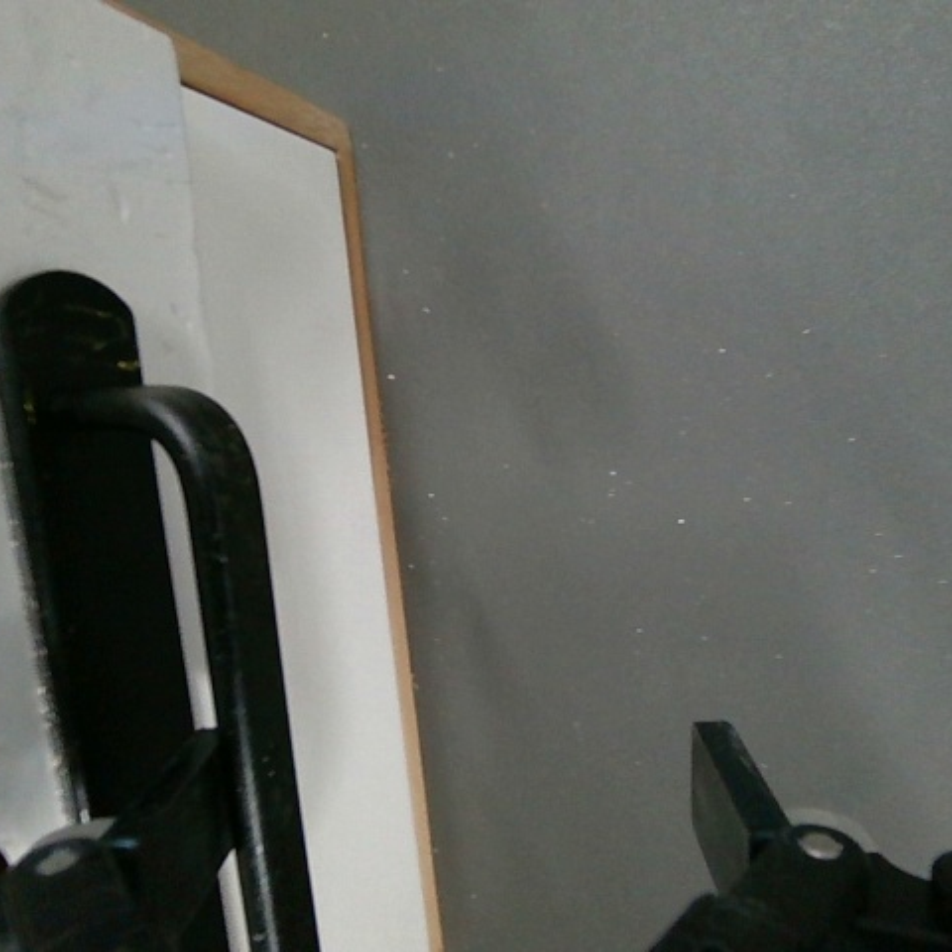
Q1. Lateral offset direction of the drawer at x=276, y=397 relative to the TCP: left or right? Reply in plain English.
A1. In the photo, the drawer at x=276, y=397 is found to the left of the gripper.

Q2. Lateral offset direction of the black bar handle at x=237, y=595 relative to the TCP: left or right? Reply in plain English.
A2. In the photo, the black bar handle at x=237, y=595 is found to the left of the gripper.

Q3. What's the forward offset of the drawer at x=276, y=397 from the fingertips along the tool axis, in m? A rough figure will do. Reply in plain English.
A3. Depth-wise, along the approach, the drawer at x=276, y=397 lies in front of the fingers by 0.08 m.

